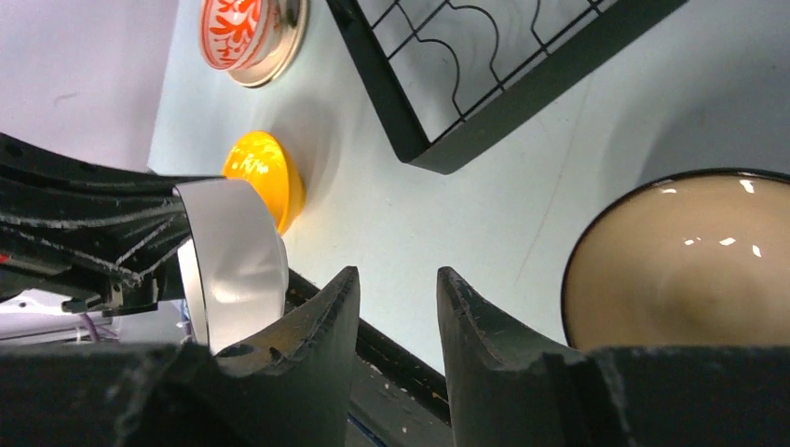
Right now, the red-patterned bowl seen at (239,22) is 45 centimetres from the gripper tips.
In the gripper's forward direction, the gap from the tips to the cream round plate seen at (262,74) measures 34 centimetres.
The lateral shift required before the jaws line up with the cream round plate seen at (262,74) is 15 centimetres to the left.
